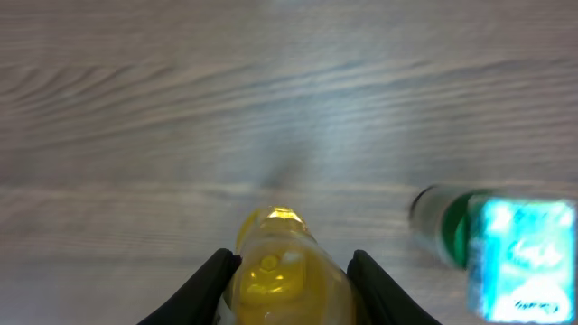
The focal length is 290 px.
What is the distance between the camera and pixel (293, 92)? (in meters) 0.29 m
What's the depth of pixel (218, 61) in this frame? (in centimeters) 29 cm
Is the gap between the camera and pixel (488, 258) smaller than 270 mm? Yes
